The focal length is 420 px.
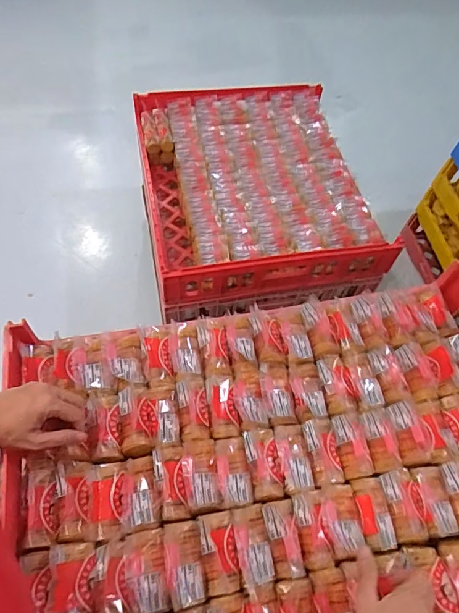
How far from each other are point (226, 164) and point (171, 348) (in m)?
0.852

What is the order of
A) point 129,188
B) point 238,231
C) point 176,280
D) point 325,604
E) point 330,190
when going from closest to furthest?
point 325,604 → point 176,280 → point 238,231 → point 330,190 → point 129,188

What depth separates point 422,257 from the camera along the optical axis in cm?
173.2

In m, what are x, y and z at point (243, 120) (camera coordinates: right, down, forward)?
(0.049, -0.635, 1.431)

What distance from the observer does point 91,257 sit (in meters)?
1.664

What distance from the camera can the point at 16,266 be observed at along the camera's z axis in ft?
5.442

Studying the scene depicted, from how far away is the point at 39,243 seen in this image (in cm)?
172.8

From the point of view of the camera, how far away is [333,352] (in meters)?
0.647

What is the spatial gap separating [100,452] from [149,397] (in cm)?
9.3

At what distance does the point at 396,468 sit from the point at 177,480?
11.62 inches

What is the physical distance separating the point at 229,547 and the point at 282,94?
1471mm

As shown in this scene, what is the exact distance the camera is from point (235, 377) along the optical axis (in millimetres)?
609

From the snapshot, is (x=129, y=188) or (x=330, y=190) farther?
(x=129, y=188)

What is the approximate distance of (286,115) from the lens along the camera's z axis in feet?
4.800

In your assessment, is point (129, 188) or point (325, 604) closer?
point (325, 604)

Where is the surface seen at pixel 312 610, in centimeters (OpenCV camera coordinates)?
(9.6, 35.1, 48.5)

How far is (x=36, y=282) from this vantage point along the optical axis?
158.6 cm

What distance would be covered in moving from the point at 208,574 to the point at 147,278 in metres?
1.211

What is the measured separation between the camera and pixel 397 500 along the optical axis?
548 mm

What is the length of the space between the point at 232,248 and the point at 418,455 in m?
0.675

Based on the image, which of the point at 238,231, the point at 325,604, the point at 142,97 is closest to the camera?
the point at 325,604

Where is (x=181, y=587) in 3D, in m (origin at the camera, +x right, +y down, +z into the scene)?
(-0.054, 0.314, 0.468)

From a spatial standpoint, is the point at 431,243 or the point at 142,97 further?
the point at 431,243
